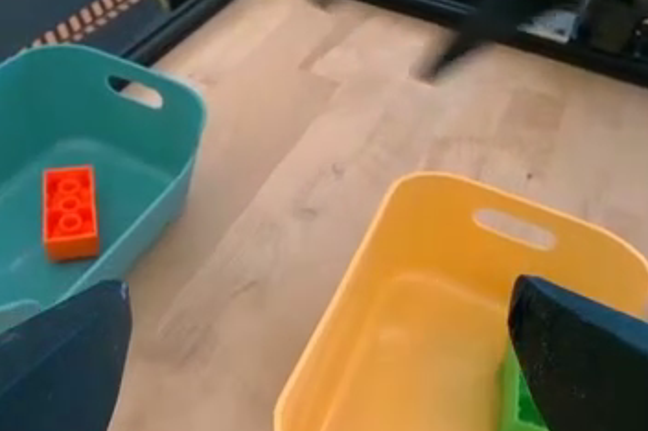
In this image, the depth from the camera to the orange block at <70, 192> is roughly 38.5 cm.
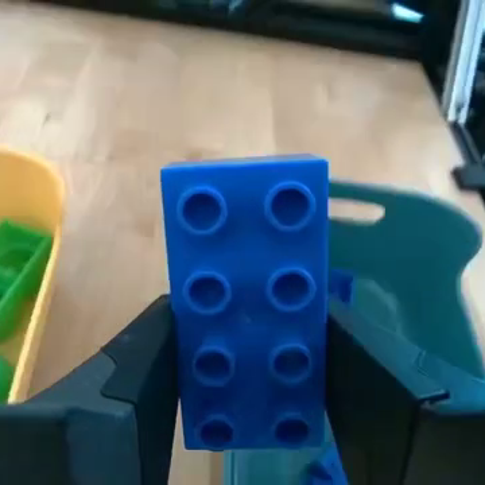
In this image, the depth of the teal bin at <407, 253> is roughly 27.5 cm.
